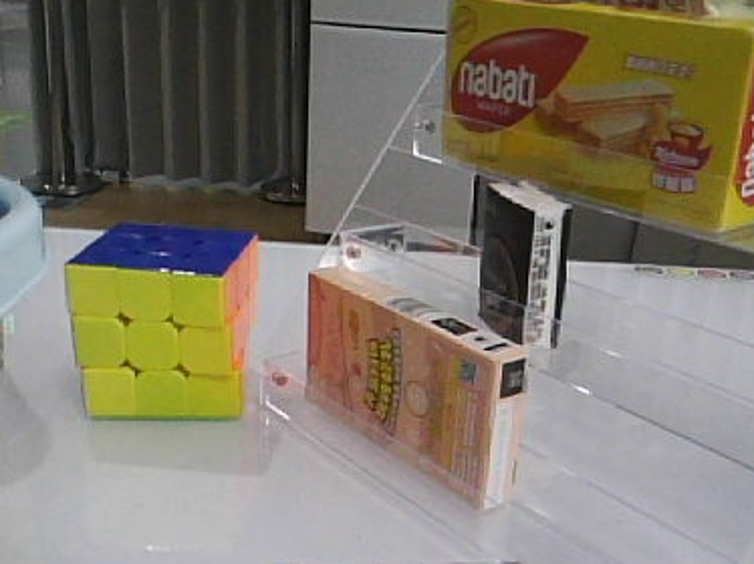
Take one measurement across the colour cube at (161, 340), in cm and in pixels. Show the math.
Real size ~ 11.8 cm
Endpoints: (161, 226), (161, 415)
Apparent size = 415 - 226 = 189 px
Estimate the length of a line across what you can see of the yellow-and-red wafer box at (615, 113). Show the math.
Real size ~ 9.1 cm
Endpoints: (607, 203), (626, 10)
Apparent size = sqrt((626 - 607)**2 + (203 - 10)**2) = 194 px
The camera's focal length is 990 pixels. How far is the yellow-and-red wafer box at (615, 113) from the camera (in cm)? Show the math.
Distance from the camera = focal length * real size / apparent size = 990 * 9.1 / 194 = 46.4 cm
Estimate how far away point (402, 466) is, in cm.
53.7
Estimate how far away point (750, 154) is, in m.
0.453
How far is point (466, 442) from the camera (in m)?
0.491
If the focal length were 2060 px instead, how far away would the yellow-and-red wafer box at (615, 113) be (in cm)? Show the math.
Distance from the camera = focal length * real size / apparent size = 2060 * 9.1 / 194 = 96.6 cm
